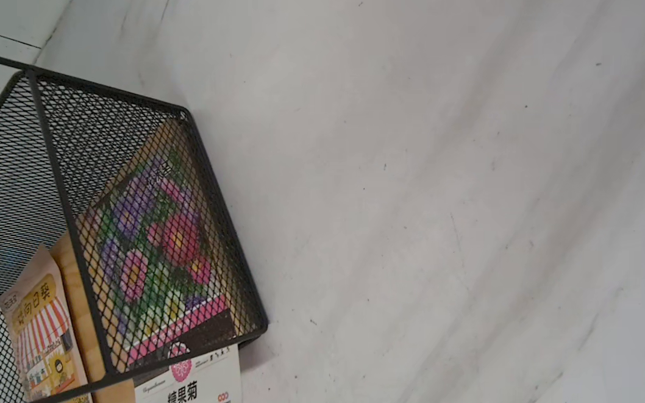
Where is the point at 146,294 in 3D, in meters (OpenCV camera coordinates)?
(-0.107, 0.054, 0.280)

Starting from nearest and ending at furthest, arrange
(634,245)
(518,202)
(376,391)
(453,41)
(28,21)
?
(634,245), (518,202), (453,41), (376,391), (28,21)

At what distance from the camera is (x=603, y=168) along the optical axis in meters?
0.157

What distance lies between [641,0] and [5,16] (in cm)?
52.2

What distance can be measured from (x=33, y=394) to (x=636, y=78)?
0.513 m

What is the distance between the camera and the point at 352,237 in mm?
232

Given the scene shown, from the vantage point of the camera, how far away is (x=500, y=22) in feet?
0.609

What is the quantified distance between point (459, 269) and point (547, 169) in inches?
2.40

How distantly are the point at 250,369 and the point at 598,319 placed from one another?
20.8 centimetres

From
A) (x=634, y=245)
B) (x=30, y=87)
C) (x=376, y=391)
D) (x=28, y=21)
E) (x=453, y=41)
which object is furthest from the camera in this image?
(x=28, y=21)

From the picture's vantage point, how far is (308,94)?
25.5cm

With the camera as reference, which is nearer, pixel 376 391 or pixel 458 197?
pixel 458 197

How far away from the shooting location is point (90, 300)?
0.232 meters

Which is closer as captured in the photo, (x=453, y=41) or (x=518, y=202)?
(x=518, y=202)

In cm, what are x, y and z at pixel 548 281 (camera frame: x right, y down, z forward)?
(10.1, 3.4, 16.9)

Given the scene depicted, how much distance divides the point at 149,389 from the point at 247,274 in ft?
0.379

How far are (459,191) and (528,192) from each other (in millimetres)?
33

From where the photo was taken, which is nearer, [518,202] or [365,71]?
[518,202]

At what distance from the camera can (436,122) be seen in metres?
0.204

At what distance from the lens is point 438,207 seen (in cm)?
20.2

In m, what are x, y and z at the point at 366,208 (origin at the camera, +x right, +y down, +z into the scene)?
(0.026, 0.004, 0.227)

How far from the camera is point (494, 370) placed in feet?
0.598

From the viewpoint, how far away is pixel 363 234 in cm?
22.8
